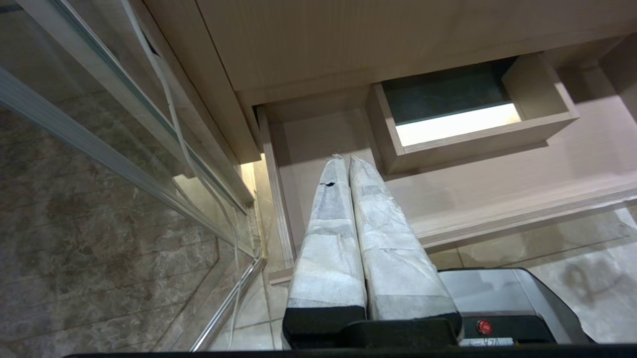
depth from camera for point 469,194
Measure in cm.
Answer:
That's 72.5cm.
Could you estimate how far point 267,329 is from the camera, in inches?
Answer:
Maybe 34.0in.
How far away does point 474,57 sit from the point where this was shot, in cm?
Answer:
About 62.1cm.
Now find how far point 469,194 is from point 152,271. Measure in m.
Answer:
Estimated: 0.856m.
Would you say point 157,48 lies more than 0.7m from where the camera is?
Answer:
nope
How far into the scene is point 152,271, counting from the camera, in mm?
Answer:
Its depth is about 892mm.
